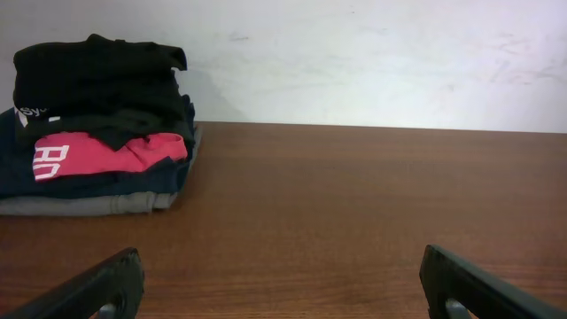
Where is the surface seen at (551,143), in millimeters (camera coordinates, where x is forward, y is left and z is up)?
(632, -594, 38)

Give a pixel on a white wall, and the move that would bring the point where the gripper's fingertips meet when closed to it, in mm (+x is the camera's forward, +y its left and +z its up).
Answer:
(372, 61), offset (479, -178, 231)

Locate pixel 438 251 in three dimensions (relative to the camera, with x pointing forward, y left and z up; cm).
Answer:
(8.7, -4.7, -2.8)

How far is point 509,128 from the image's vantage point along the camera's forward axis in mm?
673

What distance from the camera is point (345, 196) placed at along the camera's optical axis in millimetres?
417

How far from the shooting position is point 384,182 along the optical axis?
0.456 metres

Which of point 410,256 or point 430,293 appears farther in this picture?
point 410,256

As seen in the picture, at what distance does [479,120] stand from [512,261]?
0.431m

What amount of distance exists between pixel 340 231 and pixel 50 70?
1.292 feet

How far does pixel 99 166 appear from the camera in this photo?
342 millimetres

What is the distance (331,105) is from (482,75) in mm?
324

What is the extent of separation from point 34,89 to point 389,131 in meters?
0.598

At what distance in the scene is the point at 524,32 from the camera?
0.565 m

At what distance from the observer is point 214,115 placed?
61.0 centimetres

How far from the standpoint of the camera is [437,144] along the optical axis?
0.586 metres

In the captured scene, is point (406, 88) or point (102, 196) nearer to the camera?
point (102, 196)

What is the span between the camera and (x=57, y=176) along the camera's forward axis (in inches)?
12.80

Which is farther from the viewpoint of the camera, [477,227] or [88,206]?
[477,227]
